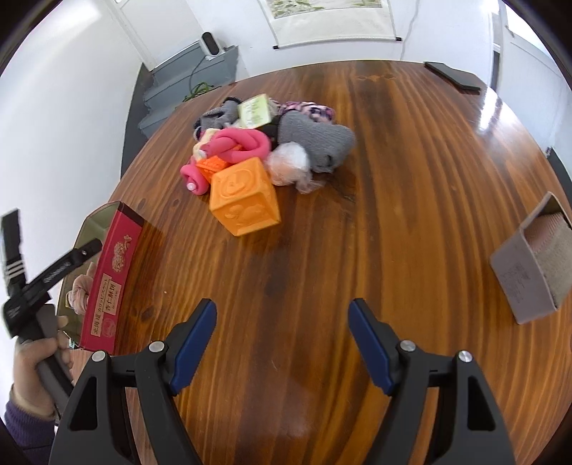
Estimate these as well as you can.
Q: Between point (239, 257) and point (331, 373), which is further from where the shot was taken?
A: point (239, 257)
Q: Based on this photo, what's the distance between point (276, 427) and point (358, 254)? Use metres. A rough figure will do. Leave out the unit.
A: 0.17
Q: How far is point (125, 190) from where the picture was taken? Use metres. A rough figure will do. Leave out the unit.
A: 0.43
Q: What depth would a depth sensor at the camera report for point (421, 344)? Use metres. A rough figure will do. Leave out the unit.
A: 0.14
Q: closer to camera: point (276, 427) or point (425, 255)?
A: point (276, 427)
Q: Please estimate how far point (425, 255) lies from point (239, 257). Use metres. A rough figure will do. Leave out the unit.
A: 0.19
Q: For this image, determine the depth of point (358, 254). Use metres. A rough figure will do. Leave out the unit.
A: 0.19
